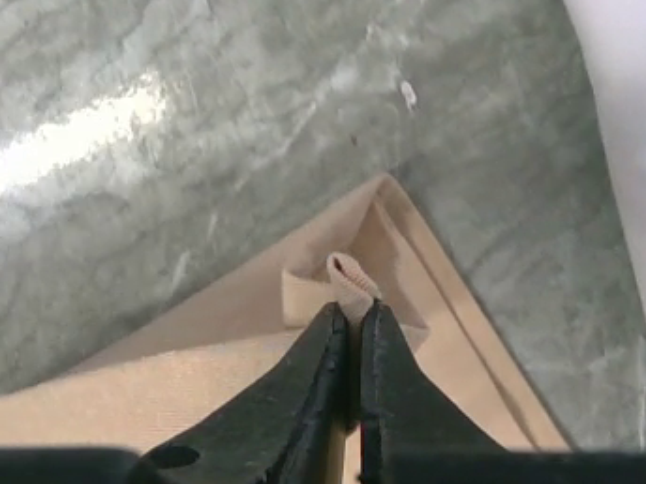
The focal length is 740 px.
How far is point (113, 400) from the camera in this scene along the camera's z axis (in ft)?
0.738

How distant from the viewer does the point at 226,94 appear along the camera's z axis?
22.1 centimetres

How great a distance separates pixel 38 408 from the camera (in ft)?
0.771

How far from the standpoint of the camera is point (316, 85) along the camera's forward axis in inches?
8.64

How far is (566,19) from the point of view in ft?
0.695

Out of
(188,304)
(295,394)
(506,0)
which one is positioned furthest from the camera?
(188,304)

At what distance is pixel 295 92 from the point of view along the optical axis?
220mm

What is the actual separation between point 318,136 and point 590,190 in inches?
3.36

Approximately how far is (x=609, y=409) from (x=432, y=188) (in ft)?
0.312

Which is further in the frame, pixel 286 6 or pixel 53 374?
pixel 53 374

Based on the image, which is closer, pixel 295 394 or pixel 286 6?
pixel 295 394

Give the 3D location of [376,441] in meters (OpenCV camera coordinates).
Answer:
(0.006, 0.022, 0.082)

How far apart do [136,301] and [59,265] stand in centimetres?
2.6

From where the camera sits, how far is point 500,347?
234mm

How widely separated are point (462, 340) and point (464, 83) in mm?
81

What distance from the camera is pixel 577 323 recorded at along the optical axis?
0.759 feet

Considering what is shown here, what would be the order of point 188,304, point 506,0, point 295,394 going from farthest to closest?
point 188,304 → point 506,0 → point 295,394

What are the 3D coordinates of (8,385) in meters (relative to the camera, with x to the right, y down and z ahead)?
(-0.100, 0.046, 0.244)

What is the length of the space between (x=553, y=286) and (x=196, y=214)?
0.113m

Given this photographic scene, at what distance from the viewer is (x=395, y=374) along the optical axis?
0.104 m

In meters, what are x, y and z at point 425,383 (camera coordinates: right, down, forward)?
(0.014, 0.019, 0.101)
